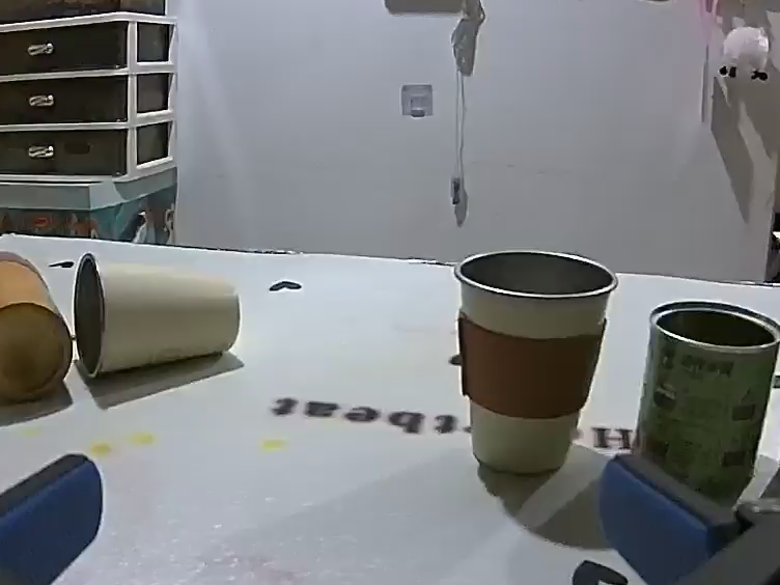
the white cup at (x=533, y=310) est. width (metres):
0.07
the white cup at (x=533, y=310) range from camera (metres):
0.35
true length of the white cup at (x=533, y=310) (metres):
0.12
camera-nearest of the beige metal cup at (x=135, y=315) and the green can:
green can
